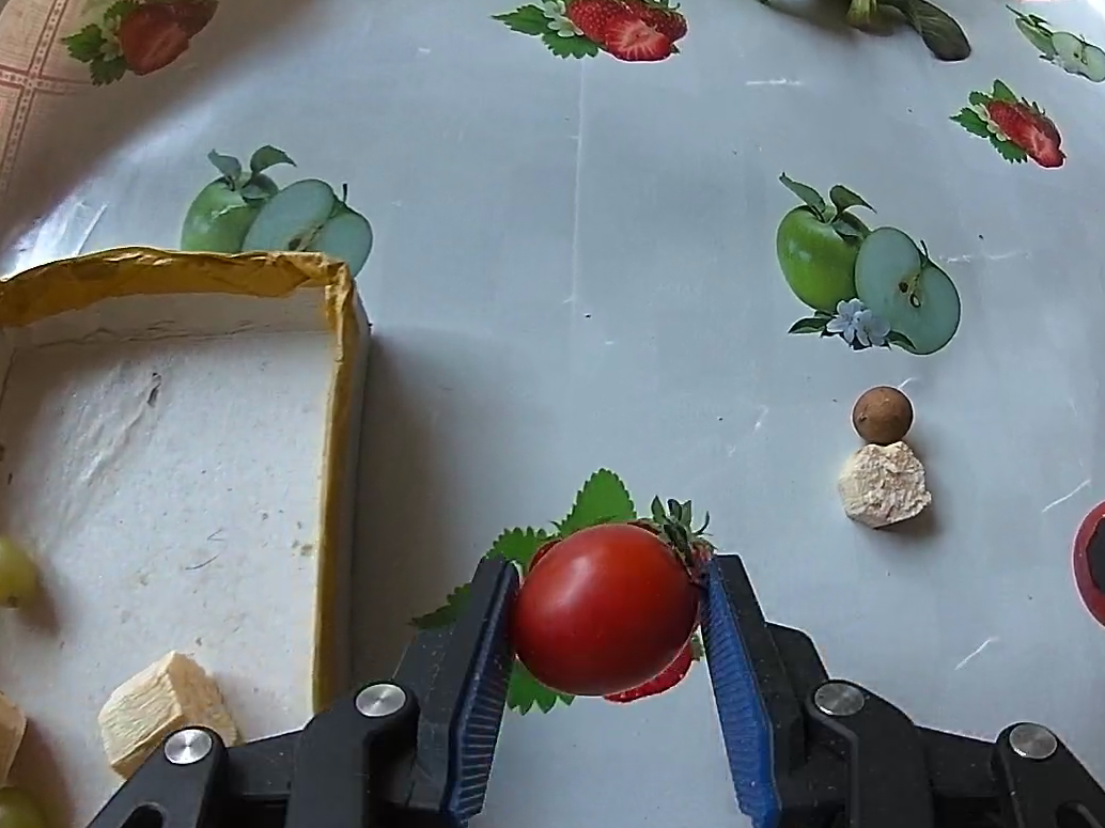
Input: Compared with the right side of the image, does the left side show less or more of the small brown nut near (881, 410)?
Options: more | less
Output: less
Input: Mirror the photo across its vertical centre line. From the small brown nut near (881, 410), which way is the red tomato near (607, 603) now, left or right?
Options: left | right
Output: right
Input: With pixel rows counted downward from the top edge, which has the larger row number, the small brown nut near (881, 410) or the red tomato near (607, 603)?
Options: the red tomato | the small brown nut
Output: the red tomato
